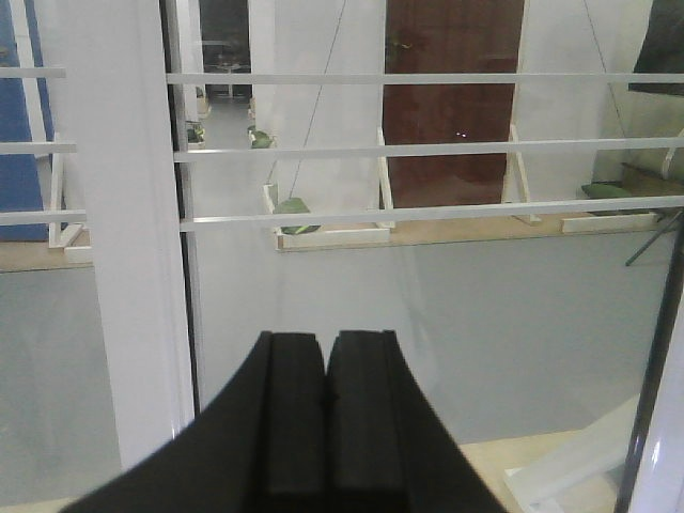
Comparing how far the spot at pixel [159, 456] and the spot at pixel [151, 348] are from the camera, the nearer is the spot at pixel [159, 456].
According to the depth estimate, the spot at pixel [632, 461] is 71.6 cm from the camera.
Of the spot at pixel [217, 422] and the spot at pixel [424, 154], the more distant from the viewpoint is the spot at pixel [424, 154].
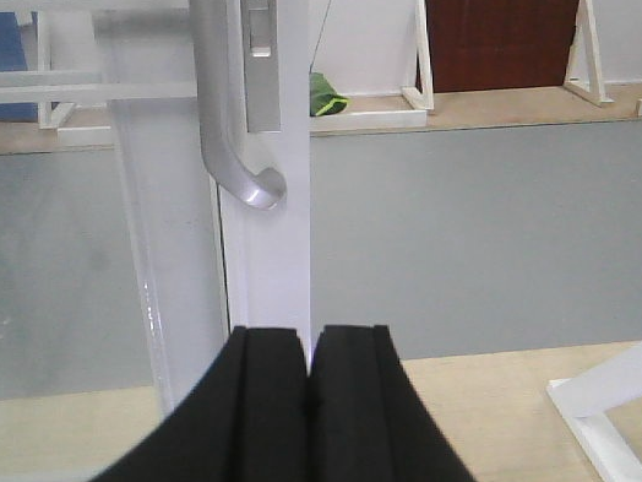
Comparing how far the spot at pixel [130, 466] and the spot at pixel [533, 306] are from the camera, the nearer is the spot at pixel [130, 466].
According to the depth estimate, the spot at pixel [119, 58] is 43.2 cm from the camera.
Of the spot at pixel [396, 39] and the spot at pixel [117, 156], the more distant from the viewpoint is the spot at pixel [396, 39].
